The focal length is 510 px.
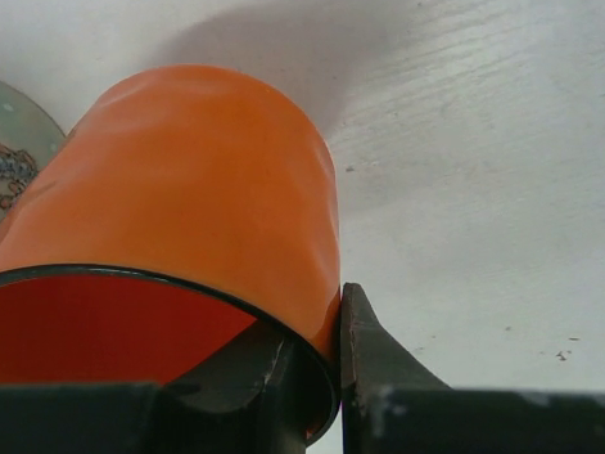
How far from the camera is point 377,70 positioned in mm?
187

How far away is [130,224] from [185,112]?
0.125 feet

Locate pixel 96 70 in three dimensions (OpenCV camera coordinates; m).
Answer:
(-0.079, -0.060, 0.200)

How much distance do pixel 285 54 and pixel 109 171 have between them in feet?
0.33

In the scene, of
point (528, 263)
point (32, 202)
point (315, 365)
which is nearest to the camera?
point (315, 365)

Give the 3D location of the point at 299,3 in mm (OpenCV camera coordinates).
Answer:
(-1, -77, 175)

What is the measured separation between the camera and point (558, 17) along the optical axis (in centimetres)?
16.6

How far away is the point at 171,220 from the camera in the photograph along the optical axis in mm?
99

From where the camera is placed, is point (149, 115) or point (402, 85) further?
point (402, 85)

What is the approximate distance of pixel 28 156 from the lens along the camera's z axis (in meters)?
0.20

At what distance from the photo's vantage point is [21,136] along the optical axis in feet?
0.66

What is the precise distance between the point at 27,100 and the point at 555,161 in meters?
0.22

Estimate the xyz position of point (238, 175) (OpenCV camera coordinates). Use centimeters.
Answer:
(-1.4, -1.1, 11.3)

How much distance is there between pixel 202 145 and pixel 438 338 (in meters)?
0.21

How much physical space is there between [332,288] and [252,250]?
0.03m

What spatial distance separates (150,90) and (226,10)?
2.57 inches

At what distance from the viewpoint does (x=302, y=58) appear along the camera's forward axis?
0.19 m

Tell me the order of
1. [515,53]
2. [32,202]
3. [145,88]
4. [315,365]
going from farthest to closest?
[515,53], [145,88], [32,202], [315,365]

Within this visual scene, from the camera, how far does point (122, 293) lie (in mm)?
151

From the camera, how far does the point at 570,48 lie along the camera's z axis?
172 millimetres

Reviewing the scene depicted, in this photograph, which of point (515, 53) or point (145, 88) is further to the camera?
point (515, 53)

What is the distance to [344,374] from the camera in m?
0.08

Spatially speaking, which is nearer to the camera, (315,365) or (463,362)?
(315,365)
